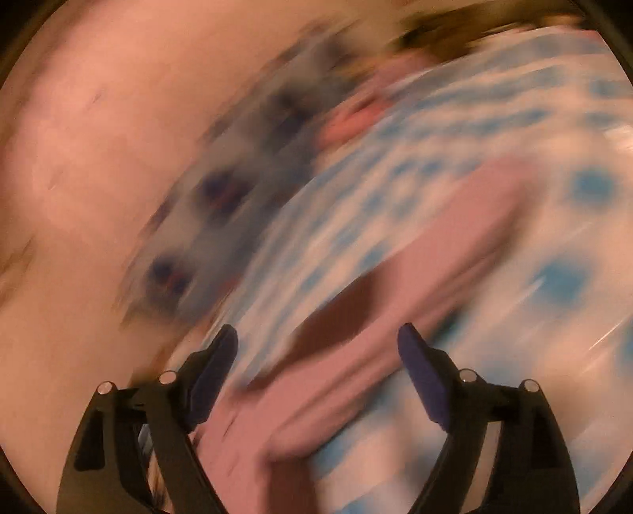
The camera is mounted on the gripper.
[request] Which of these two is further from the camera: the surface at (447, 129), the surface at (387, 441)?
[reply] the surface at (447, 129)
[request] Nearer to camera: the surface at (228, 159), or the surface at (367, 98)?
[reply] the surface at (367, 98)
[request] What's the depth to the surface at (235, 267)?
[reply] about 104.8 cm
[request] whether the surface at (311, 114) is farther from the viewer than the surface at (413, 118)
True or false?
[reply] true
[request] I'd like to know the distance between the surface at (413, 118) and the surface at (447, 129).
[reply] about 16.9 cm
